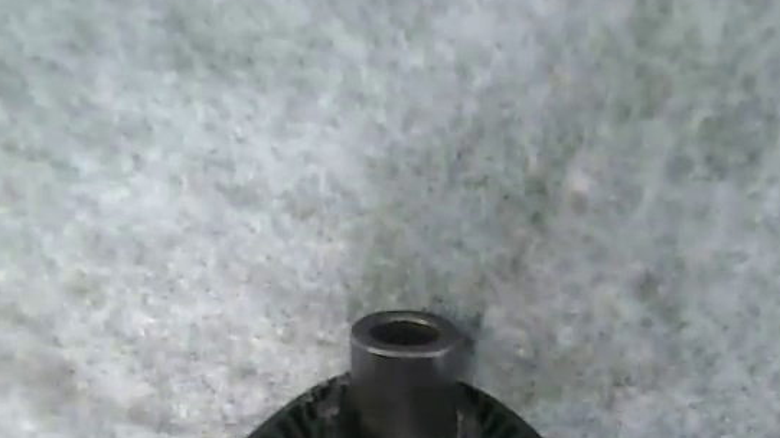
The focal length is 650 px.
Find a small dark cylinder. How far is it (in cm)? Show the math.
Location: (408, 352)
Edges: (348, 414), (456, 423)
Span in the image = sqrt((456 - 348)^2 + (423 - 414)^2) = 108 px
Physical span ≈ 1.8 cm
Distance = focal length * physical span / span in the image = 650 * 1.8 / 108 = 10.8 cm
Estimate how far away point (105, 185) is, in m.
0.112
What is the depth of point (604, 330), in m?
0.120
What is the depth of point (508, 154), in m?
0.109
